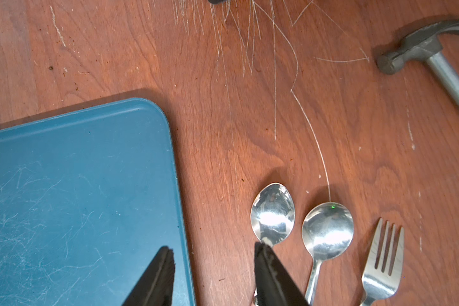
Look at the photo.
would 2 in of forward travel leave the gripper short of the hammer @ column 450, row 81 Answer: Yes.
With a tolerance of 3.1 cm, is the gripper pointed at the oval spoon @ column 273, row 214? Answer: No.
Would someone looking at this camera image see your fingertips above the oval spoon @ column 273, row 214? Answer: No.
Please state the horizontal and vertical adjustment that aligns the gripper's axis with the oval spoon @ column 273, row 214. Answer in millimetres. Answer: Right by 45 mm and down by 43 mm.
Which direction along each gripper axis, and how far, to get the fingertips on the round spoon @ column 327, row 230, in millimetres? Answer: Right by 85 mm, down by 47 mm and forward by 57 mm.
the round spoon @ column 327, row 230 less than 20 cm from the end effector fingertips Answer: Yes.
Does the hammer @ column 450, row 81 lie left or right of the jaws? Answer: Right.
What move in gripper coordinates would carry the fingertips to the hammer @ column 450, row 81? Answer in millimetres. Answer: Right by 177 mm, up by 51 mm and forward by 102 mm.
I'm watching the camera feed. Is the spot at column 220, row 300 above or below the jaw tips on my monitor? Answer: Below.
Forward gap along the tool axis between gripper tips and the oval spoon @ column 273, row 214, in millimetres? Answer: Around 68 mm.
